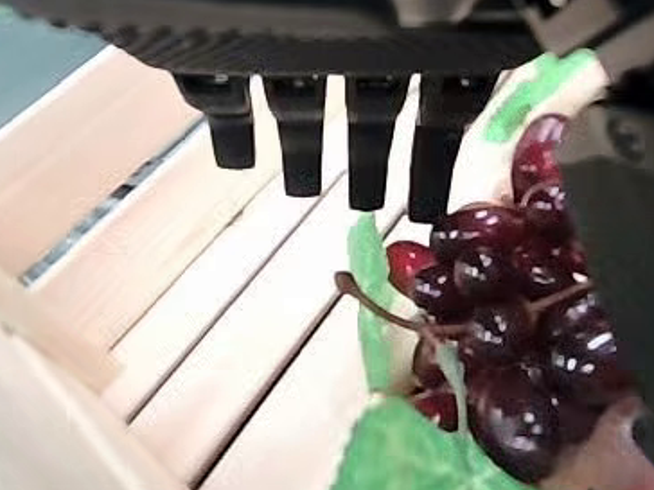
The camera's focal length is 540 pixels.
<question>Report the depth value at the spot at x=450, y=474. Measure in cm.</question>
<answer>13.6 centimetres</answer>
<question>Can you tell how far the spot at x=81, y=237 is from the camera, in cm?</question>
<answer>30.8 centimetres</answer>
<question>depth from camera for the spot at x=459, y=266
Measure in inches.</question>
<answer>7.1 inches</answer>
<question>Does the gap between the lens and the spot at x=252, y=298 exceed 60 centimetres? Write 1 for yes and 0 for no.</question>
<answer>0</answer>
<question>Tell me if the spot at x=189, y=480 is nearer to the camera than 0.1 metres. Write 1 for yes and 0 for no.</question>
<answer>0</answer>
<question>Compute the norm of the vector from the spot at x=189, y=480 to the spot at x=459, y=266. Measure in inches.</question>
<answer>4.9 inches</answer>
